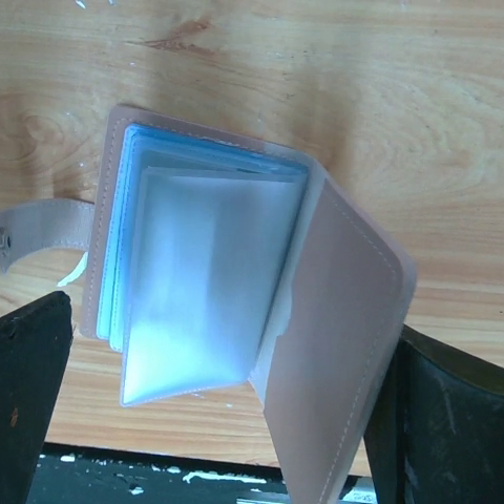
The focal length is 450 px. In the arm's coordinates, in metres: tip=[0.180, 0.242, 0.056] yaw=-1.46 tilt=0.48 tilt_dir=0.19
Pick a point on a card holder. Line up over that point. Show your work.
Card holder: pixel (251, 280)
Spot straight below the gripper: (210, 274)
Error right in the image: about 0.016 m
Error up in the image: about -0.005 m
Image right, in the arm's axes = (cos(yaw), sin(yaw)) = (cos(-1.46), sin(-1.46)) = (0.111, -0.994)
Image up, in the arm's axes = (-sin(yaw), cos(yaw)) = (0.994, 0.111)
Move = error right * image right + error up * image up = 0.016 * (0.111, -0.994) + (-0.005) * (0.994, 0.111) = (-0.003, -0.016) m
Target = tip + move = (0.180, 0.242) + (-0.003, -0.016) = (0.177, 0.226) m
Length of the move = sqrt((-0.003)^2 + (-0.016)^2) = 0.016 m
Lined up to begin with (within 0.02 m)? 0.016 < 0.02, so yes
